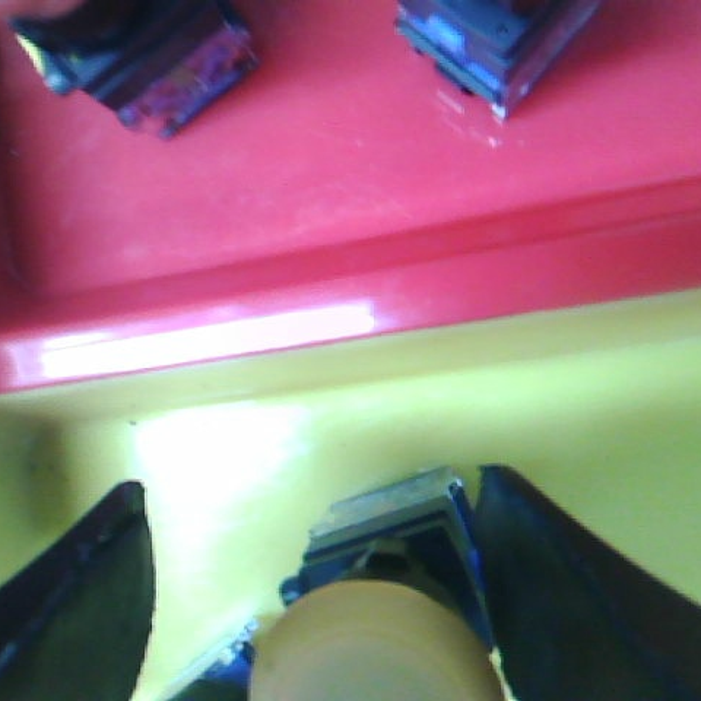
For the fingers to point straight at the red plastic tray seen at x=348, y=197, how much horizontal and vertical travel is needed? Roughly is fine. To aim the arm at the red plastic tray seen at x=348, y=197, jog it 1 centimetre right and 4 centimetres up.
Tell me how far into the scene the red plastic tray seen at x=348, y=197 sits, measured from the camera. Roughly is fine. Seen from the camera, the red plastic tray seen at x=348, y=197 lies at a depth of 18 centimetres.
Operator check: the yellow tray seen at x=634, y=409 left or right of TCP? With the gripper as reference, the yellow tray seen at x=634, y=409 sits to the right.
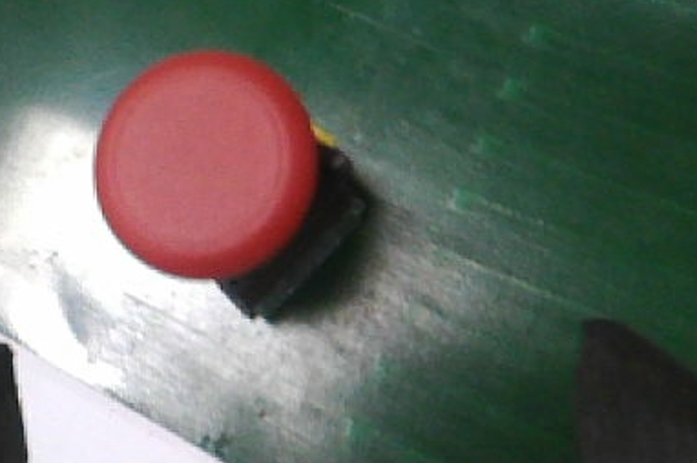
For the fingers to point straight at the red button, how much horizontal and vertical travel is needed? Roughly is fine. To aim the arm at the red button, jog it 2 centimetres left and 2 centimetres up.
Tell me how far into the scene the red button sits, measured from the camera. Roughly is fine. Seen from the camera, the red button lies at a depth of 15 centimetres.
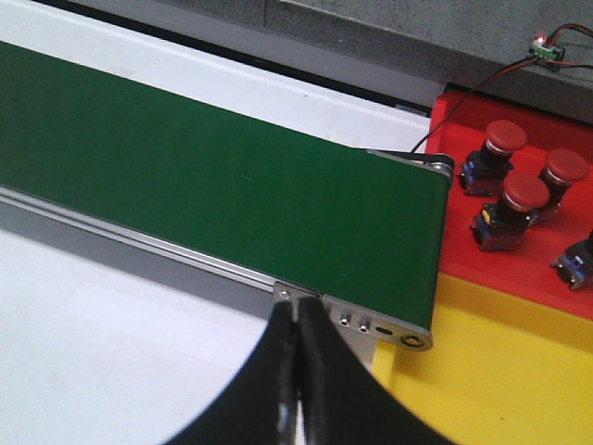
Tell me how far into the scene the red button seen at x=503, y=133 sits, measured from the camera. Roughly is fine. Seen from the camera, the red button seen at x=503, y=133 lies at a depth of 43 centimetres.
